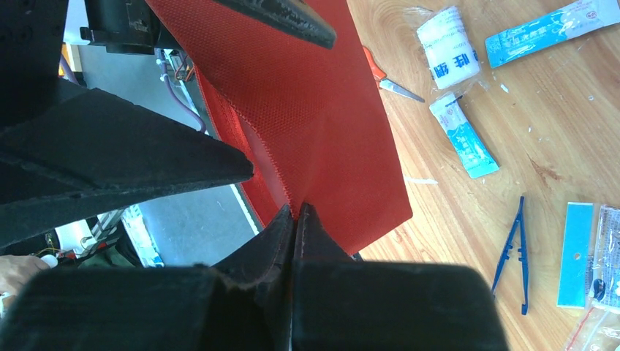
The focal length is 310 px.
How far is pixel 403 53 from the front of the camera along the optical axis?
29.0 centimetres

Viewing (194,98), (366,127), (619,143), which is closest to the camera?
(366,127)

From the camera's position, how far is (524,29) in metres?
0.230

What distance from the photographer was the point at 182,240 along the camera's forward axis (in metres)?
0.619

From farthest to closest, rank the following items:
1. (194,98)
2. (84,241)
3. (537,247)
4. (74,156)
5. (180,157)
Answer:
(84,241)
(194,98)
(537,247)
(180,157)
(74,156)

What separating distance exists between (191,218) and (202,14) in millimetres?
522

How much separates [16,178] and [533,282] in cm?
34.2

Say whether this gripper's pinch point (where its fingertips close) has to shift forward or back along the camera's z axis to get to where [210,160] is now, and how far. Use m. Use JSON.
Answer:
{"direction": "back", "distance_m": 0.032}

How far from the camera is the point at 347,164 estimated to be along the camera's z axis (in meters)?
0.154

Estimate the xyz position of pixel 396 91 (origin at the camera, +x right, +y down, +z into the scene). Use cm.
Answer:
(8.6, -7.9, 30.1)

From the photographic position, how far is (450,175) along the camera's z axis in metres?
0.290

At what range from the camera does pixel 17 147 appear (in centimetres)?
8.2

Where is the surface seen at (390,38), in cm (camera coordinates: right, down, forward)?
(7.9, -12.7, 29.4)

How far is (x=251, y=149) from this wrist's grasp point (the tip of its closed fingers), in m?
0.064

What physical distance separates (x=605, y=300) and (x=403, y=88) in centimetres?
22.6

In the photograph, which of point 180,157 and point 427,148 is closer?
point 180,157

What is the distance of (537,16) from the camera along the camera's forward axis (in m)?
0.227

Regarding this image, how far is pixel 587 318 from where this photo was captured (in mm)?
251

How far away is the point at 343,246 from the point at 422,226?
0.189 meters

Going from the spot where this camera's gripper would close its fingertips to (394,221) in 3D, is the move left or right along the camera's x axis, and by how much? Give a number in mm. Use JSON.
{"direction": "right", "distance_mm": 59}

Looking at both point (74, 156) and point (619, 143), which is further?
point (619, 143)

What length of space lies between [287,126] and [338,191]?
0.045 meters

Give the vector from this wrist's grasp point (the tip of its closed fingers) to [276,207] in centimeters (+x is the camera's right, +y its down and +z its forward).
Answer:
(-1.4, 0.3, 5.0)

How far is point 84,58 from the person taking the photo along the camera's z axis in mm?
713

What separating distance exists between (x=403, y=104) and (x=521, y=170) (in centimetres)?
11.4

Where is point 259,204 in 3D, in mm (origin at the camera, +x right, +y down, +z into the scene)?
(-29, 19, 194)

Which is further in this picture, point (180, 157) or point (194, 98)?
point (194, 98)
